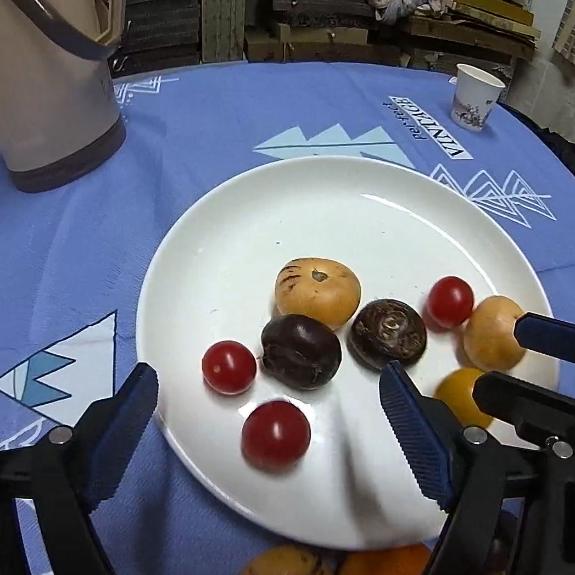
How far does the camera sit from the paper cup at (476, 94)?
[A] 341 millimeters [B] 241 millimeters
A
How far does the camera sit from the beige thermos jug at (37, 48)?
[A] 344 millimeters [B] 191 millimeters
B
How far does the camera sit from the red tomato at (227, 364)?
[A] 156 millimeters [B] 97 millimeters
A
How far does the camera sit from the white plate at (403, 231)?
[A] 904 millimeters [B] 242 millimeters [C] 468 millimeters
B
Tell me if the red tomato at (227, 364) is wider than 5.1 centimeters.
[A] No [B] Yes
A
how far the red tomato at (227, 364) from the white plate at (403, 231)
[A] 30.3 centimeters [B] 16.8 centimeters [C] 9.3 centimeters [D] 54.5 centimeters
B
